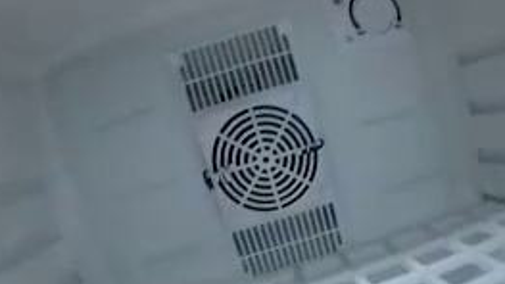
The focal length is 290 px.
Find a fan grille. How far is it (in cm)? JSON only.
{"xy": [265, 152], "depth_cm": 21.8}
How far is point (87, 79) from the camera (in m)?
0.208
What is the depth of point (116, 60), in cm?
20.8
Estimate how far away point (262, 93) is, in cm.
21.6
